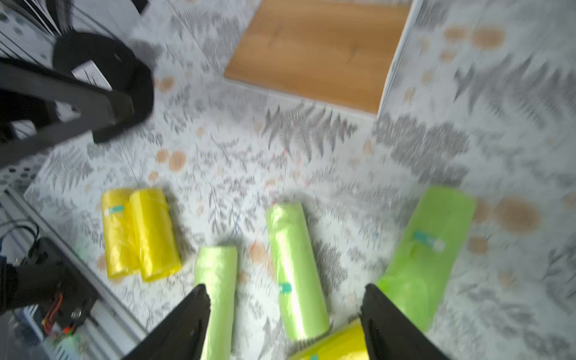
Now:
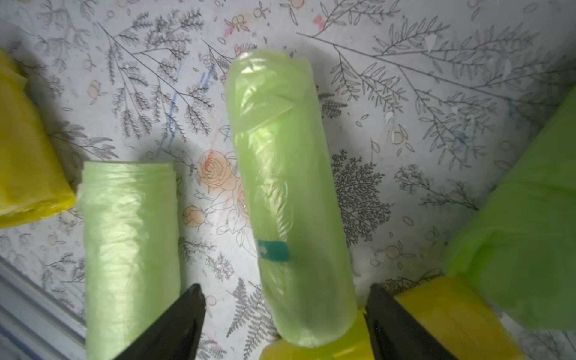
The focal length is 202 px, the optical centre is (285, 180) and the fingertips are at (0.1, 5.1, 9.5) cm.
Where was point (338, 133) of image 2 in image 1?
[317, 231]
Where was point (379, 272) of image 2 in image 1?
[345, 311]
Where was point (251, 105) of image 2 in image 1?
[276, 224]
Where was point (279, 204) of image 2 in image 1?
[288, 265]
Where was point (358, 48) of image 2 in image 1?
[324, 194]
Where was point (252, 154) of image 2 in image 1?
[277, 243]
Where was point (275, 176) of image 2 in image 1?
[286, 252]
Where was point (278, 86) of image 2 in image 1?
[286, 217]
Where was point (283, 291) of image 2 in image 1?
[290, 312]
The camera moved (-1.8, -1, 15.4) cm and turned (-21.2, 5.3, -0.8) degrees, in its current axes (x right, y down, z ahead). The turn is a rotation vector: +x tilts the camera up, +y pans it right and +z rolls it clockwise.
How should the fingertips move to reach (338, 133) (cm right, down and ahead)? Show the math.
Match in image 1: (317, 231)
Lens distortion: small
Corrected for the turn = (317, 231) rotated by (21.2, -5.3, 0.8) degrees = (297, 155)
Shift in x = 297 - 338 = -41 px
Pixels from centre = 297 - 285 = 12 px
Depth = (focal length * move right - pixels from centre * move ahead) / shift = (202 * (-1.8) - 12 * 15.4) / (-41) = (-363.6 - 184.8) / (-41) = -548.4 / (-41) = 13.4 cm
Right of the camera ~ 3.5 cm
Down from the camera ~ -2.9 cm
Offset = (right, down, depth) - fingertips = (3.5, -2.9, 13.4) - (0.1, 5.1, 9.5) = (3.4, -8.0, 3.9) cm
Would the fingertips close on that exact spot? no
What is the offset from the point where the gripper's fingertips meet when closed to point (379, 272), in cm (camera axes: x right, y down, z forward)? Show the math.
Match in image 1: (345, 311)
Lens distortion: small
Corrected for the turn = (345, 311) rotated by (21.2, -5.3, 0.8) degrees = (317, 221)
Shift in x = 317 - 379 = -62 px
Pixels from centre = 317 - 285 = 32 px
Depth = (focal length * move right - pixels from centre * move ahead) / shift = (202 * (-1.8) - 32 * 15.4) / (-62) = (-363.6 - 492.8) / (-62) = -856.4 / (-62) = 13.8 cm
Right of the camera ~ 6.5 cm
Down from the camera ~ 5.9 cm
Offset = (right, down, depth) - fingertips = (6.5, 5.9, 13.8) - (0.1, 5.1, 9.5) = (6.4, 0.8, 4.3) cm
Would the fingertips close on that exact spot? no
